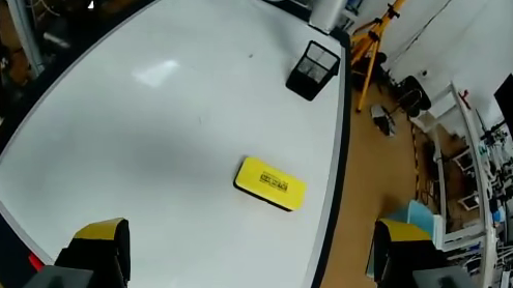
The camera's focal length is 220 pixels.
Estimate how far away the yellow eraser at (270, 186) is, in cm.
34.8
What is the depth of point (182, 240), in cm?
26.3
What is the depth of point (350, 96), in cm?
54.7
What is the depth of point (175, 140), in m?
0.34
